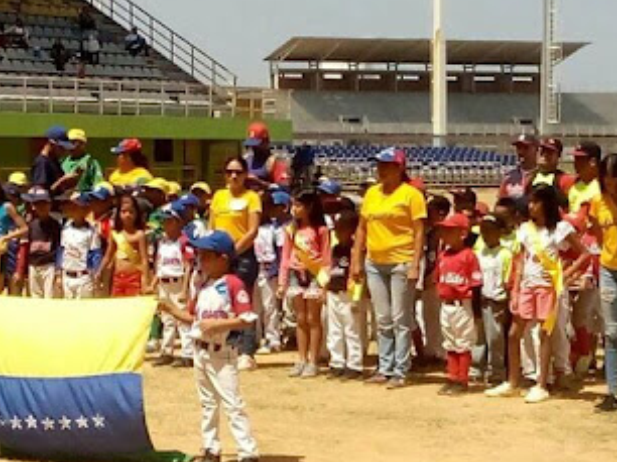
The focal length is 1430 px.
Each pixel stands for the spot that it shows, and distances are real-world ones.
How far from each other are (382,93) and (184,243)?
65.0 m

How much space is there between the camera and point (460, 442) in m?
9.39

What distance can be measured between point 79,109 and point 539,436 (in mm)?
28197

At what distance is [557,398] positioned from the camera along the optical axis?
11.0 metres

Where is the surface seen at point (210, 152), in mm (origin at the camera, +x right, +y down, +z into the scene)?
(-2760, -2216, 40417)

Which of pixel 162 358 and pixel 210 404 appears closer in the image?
pixel 210 404

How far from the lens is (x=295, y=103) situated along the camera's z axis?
7482 cm

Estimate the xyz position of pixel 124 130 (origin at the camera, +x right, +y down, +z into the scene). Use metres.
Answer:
(-4.69, -2.56, 36.33)

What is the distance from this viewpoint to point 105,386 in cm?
862

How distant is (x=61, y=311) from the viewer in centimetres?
896

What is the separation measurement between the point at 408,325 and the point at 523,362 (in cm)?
98

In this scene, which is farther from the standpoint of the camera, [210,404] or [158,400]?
[158,400]

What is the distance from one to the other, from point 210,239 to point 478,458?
2162 mm

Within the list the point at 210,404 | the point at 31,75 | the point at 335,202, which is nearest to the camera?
the point at 210,404

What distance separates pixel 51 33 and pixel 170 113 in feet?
16.8

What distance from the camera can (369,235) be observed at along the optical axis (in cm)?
1171

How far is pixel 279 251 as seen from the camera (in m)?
13.0

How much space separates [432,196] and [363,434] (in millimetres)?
3126

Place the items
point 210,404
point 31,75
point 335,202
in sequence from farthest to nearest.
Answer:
point 31,75 > point 335,202 > point 210,404

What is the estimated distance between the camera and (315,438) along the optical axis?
960 cm

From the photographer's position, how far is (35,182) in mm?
14358

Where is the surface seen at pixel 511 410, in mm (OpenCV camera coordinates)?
(1483, 1315, 10519)
